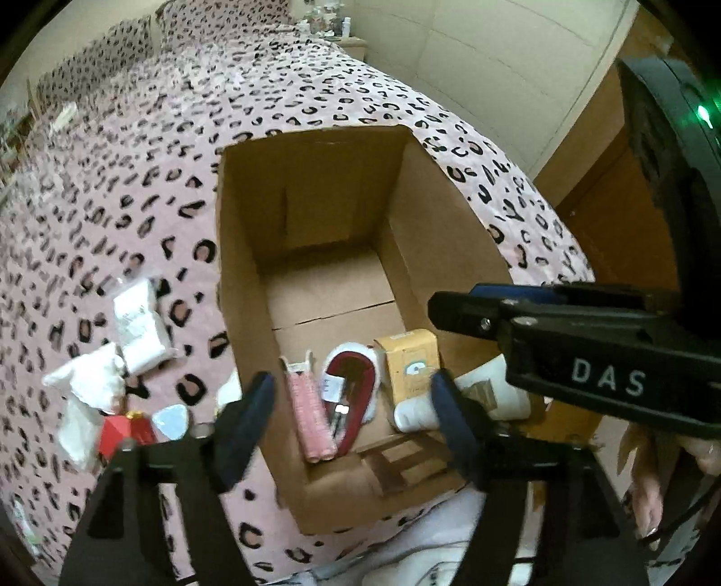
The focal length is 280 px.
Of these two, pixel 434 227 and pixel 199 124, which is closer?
pixel 434 227

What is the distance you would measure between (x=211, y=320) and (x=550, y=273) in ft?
1.617

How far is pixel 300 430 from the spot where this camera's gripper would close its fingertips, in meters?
0.121

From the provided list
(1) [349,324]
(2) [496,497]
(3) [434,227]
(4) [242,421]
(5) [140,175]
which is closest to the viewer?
(2) [496,497]

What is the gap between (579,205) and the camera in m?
1.013

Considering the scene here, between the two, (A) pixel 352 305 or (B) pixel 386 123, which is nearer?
(A) pixel 352 305

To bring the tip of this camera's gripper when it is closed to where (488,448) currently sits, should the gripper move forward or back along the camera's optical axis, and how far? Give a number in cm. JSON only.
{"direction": "back", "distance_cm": 5.9}

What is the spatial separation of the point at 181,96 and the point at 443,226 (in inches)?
30.03

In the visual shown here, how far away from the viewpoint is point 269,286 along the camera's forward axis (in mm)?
280

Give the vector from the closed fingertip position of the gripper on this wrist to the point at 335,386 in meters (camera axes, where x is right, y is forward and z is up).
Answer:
(-0.016, 0.112, -0.041)

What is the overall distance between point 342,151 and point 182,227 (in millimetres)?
246

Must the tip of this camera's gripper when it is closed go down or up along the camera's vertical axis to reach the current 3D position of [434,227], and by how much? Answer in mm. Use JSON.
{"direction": "up", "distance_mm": 94}

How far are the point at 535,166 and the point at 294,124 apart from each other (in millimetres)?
952

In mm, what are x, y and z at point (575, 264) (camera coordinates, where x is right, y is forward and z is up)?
(421, 399, 71)

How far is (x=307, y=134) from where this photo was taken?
17.3 cm

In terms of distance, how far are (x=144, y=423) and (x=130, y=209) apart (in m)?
0.322

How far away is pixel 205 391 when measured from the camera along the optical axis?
0.839ft

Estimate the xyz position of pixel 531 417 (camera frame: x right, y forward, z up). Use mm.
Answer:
(96, 117, -62)

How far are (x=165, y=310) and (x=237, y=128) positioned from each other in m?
0.356

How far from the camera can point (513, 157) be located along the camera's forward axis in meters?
0.898

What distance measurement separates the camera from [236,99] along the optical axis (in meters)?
0.462

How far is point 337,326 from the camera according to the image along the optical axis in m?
0.279

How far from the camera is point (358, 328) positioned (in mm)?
282

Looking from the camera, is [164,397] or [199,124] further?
[199,124]

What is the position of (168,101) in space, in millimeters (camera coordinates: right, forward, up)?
(-490, 464, 530)

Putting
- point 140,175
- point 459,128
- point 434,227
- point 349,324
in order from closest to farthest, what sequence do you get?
point 434,227 → point 349,324 → point 140,175 → point 459,128

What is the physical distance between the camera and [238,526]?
7.74 inches
